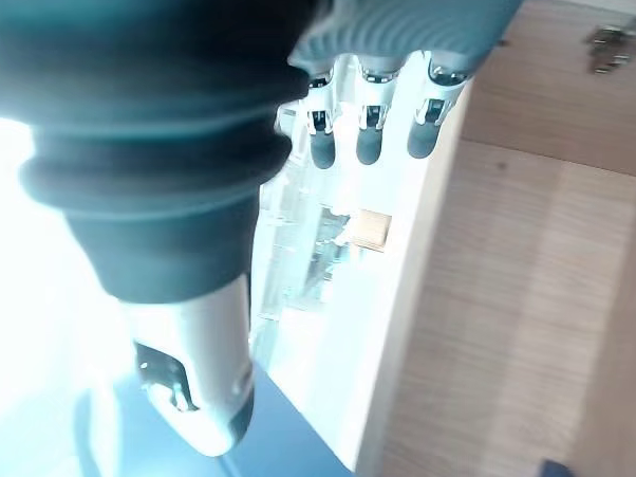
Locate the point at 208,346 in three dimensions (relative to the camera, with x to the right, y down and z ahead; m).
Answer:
(-0.024, 0.024, 0.072)

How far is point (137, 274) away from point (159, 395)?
0.109 ft

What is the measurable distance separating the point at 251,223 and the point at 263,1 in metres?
0.038

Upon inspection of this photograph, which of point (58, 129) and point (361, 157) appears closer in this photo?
point (58, 129)

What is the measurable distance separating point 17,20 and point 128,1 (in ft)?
0.047

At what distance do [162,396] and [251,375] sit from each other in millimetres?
22

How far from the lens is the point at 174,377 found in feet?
0.238

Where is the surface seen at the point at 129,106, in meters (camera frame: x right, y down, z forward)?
(-0.026, -0.018, 0.046)

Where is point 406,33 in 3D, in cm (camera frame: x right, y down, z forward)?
(2.0, -4.6, 7.9)

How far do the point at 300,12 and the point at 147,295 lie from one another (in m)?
0.059

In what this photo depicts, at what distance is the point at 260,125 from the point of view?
6.1cm

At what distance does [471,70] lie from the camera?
0.364 ft

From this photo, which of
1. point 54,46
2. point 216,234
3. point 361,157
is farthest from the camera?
point 361,157

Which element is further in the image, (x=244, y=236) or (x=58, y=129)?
(x=244, y=236)

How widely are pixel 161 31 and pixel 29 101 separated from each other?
0.82 inches

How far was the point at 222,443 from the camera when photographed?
8.4cm

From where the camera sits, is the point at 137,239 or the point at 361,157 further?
the point at 361,157

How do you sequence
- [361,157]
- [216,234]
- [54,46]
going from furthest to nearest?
1. [361,157]
2. [216,234]
3. [54,46]

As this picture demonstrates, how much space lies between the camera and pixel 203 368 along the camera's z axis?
2.87 inches

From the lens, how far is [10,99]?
44 mm

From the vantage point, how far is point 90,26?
41 mm

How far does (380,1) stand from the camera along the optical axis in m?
0.070

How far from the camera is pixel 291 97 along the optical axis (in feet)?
0.206
